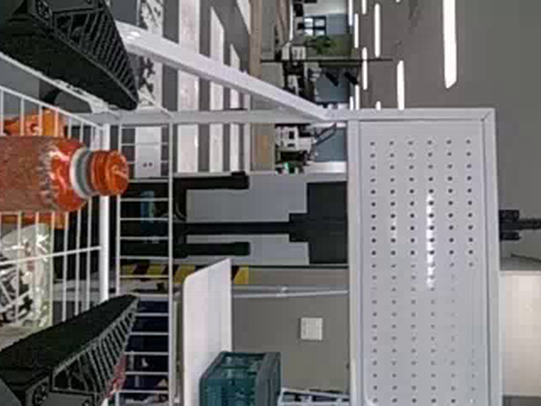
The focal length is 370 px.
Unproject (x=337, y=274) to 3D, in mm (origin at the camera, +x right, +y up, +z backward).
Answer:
(389, -417, -2117)

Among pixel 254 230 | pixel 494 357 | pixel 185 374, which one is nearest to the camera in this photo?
pixel 494 357

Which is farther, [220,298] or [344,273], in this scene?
[344,273]

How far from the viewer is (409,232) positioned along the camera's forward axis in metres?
0.475

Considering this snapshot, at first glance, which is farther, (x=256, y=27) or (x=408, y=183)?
(x=256, y=27)

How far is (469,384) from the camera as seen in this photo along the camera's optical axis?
0.476m

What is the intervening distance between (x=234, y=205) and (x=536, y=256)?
1.959 m

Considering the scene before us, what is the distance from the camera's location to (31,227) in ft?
1.698

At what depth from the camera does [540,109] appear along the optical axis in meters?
2.396

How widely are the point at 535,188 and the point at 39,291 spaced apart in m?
2.830

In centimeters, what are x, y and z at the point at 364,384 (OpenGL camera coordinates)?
(12.6, -24.5, -48.7)

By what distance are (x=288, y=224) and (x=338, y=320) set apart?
95.8 cm

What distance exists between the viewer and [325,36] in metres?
7.867

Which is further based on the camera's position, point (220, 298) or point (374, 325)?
point (220, 298)

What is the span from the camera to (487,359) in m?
0.473

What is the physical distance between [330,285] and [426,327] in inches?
65.90

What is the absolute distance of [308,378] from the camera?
209.4 centimetres

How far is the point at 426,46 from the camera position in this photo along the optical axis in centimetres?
456.3

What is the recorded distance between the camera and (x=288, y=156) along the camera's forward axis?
350.16 inches

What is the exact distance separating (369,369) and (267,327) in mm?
1730

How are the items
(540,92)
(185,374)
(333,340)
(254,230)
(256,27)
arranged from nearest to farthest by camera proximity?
(185,374)
(254,230)
(333,340)
(540,92)
(256,27)

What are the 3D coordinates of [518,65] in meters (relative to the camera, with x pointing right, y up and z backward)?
(1.860, 1.035, -2.658)

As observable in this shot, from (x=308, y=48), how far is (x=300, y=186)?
6693mm
